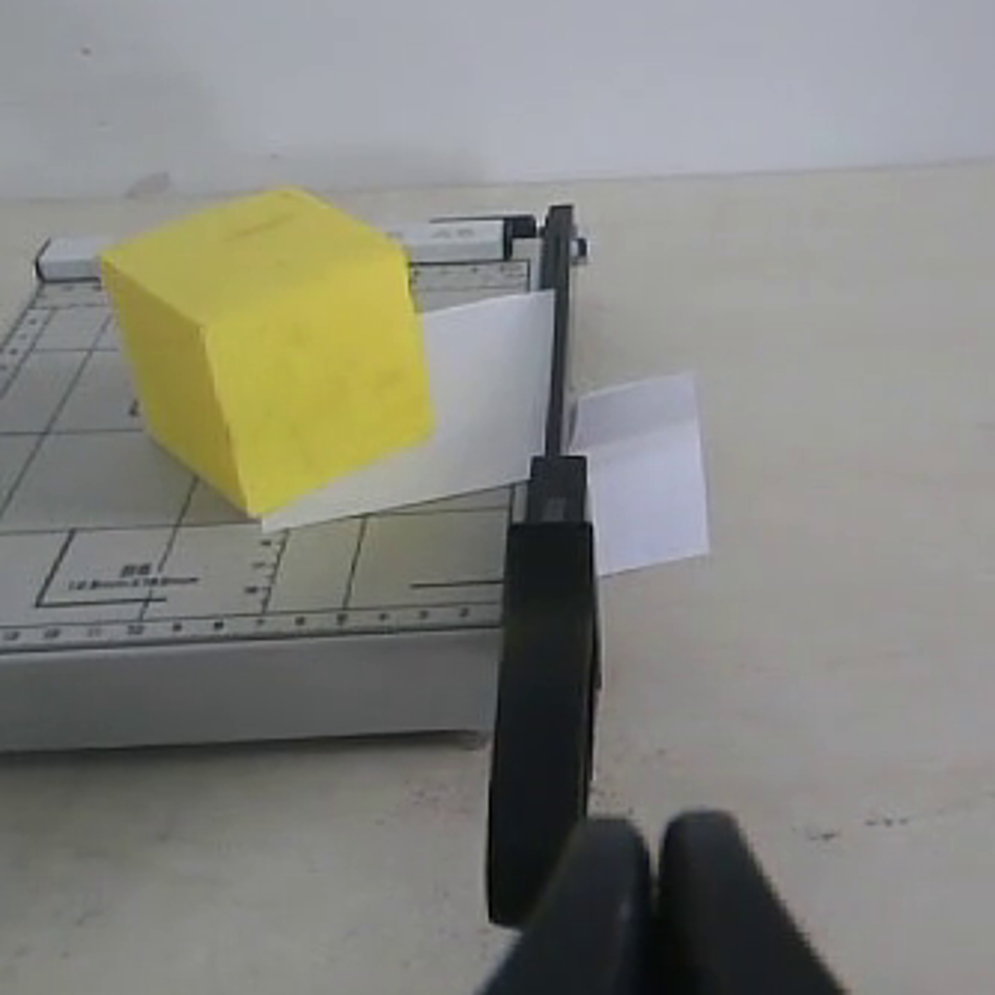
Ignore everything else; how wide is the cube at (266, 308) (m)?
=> 0.081 meters.
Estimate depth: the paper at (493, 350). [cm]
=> 47.0 centimeters.
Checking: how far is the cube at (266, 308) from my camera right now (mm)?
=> 375 millimeters.
